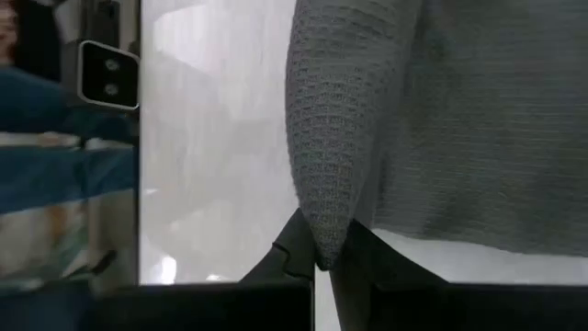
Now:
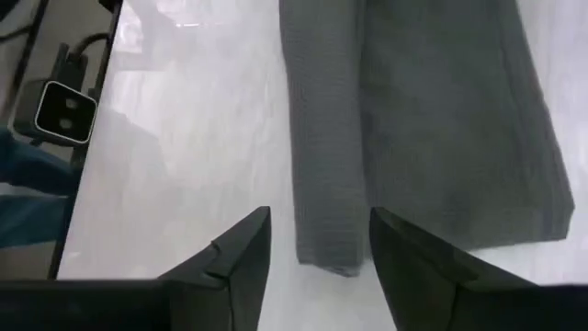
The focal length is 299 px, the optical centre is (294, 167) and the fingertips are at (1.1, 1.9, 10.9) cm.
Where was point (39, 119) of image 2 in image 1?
[83, 89]
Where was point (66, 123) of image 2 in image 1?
[112, 88]
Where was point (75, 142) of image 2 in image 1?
[126, 108]
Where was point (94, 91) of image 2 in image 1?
[133, 45]
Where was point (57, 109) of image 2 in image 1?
[99, 74]
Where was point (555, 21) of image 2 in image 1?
out of view
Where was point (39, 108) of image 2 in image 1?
[79, 76]
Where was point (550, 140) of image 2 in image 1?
out of view
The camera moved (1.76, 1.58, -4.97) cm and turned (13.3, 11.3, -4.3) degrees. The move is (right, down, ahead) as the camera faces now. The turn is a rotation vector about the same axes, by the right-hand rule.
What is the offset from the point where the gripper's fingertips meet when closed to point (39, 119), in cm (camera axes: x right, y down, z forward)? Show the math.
In image 1: (83, 89)
Lens distortion: small
Without the rotation = (83, 89) rotated by (-13.3, -11.3, 4.3) degrees = (-3, 133)
Shift in x = -3 - 39 = -42 px
Pixels from centre = -3 - 294 = -297 px
Depth = (focal length * move right - pixels from centre * move ahead) / shift = (299 * 1.76 - (-297) * (-4.97)) / (-42) = (526.24 - 1476.09) / (-42) = -949.85 / (-42) = 22.6 cm
Right of the camera ≈ -19.6 cm
Down from the camera ≈ -3.6 cm
Offset = (right, down, depth) - fingertips = (-19.6, -3.6, 22.6) - (1.1, 1.9, 10.9) = (-20.7, -5.5, 11.7) cm
Is that point where the fingertips would close? no
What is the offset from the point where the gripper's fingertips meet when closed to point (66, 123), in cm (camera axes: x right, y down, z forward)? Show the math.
In image 1: (112, 88)
Lens distortion: small
Without the rotation = (112, 88) rotated by (-13.3, -11.3, 4.3) degrees = (34, 136)
Shift in x = 34 - 66 = -32 px
Pixels from centre = 34 - 294 = -260 px
Depth = (focal length * move right - pixels from centre * move ahead) / shift = (299 * 1.76 - (-260) * (-4.97)) / (-32) = (526.24 - 1292.2) / (-32) = -765.96 / (-32) = 23.9 cm
Right of the camera ≈ -18.5 cm
Down from the camera ≈ -3.5 cm
Offset = (right, down, depth) - fingertips = (-18.5, -3.5, 23.9) - (1.1, 1.9, 10.9) = (-19.6, -5.4, 13.0) cm
Is that point where the fingertips would close? no
